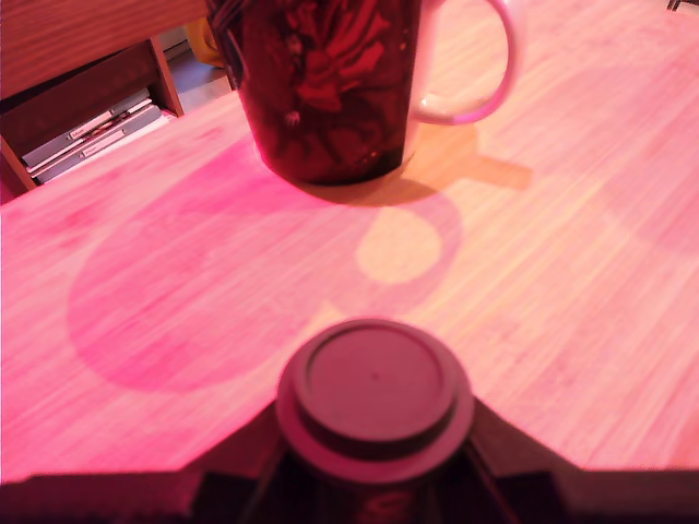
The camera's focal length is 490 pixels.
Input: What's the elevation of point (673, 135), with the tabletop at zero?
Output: About 0.0 inches.
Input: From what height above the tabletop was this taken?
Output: About 5.0 inches.
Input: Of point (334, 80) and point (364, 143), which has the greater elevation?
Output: Point (334, 80).
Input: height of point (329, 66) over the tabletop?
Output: About 2.0 inches.
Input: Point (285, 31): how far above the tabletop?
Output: About 2.4 inches.
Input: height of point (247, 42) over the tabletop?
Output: About 2.2 inches.
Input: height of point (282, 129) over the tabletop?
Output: About 1.0 inches.
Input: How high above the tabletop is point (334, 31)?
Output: About 2.4 inches.
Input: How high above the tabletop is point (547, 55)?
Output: About 0.0 inches.
